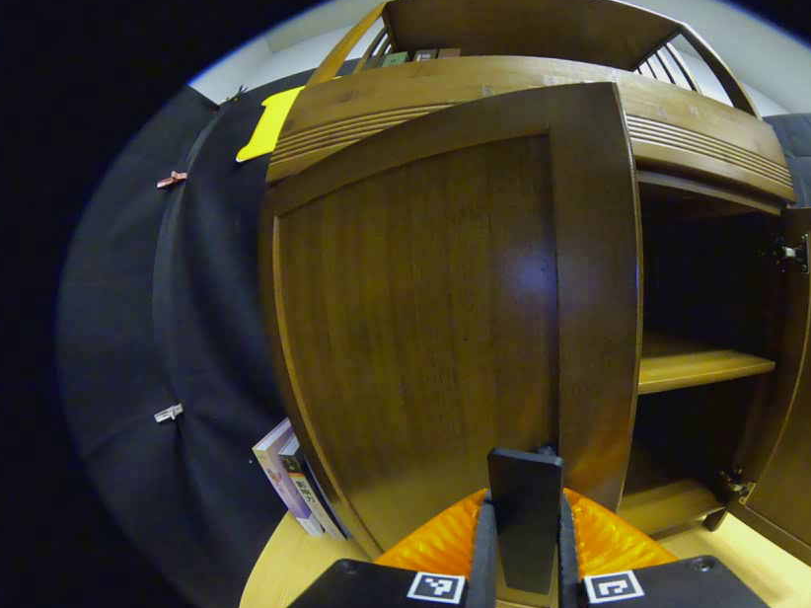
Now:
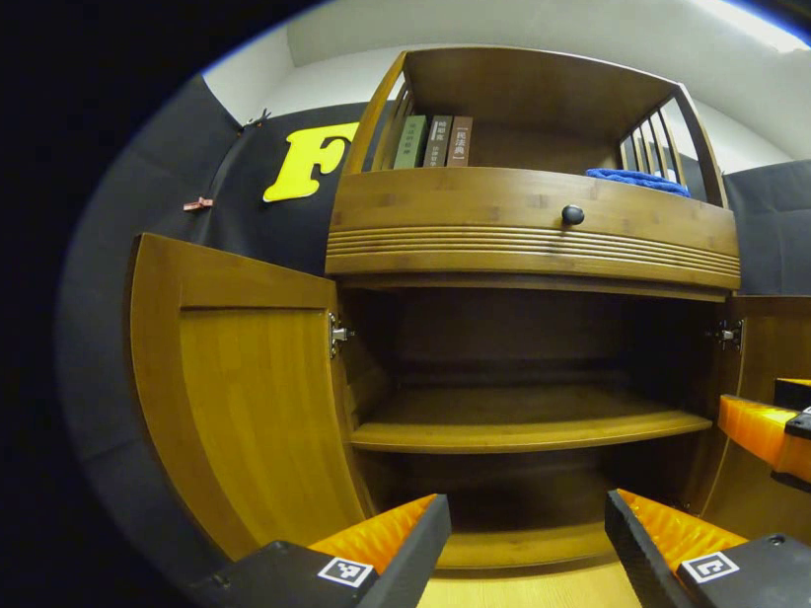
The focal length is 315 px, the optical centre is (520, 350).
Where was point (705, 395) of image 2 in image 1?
[764, 330]
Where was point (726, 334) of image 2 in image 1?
[787, 251]
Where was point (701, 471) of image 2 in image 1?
[758, 430]
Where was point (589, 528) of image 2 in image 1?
[623, 503]
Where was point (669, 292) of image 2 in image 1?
[720, 194]
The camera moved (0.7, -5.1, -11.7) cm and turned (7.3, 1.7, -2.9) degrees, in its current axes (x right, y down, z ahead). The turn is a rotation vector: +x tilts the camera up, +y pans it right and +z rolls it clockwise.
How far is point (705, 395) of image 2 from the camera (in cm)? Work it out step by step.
Same point in image 1: (764, 330)
Lens distortion: too large to triangulate
Depth ≈ 45.3 cm
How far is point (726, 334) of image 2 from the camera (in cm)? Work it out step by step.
Same point in image 1: (787, 251)
Lens distortion: too large to triangulate
Depth ≈ 38.7 cm
